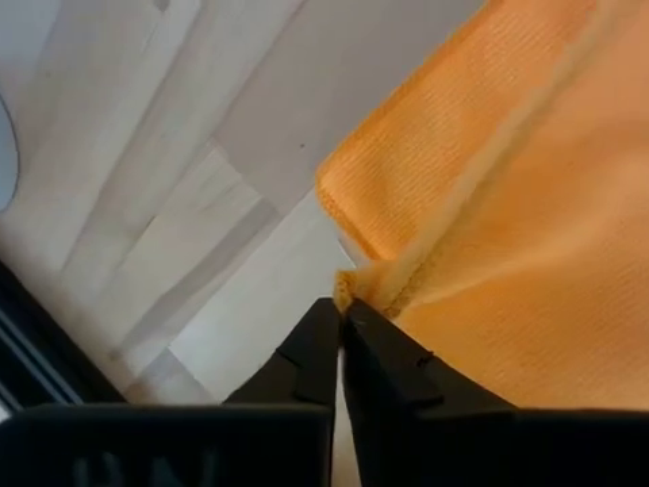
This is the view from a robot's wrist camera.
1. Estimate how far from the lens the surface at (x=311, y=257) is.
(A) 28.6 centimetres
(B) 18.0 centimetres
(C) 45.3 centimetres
B
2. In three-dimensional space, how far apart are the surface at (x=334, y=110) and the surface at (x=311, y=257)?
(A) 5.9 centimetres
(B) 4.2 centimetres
A
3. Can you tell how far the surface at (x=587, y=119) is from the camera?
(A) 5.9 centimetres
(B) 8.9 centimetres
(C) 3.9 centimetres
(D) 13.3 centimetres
D
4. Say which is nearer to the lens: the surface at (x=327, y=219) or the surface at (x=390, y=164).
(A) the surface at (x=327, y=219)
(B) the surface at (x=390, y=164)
B
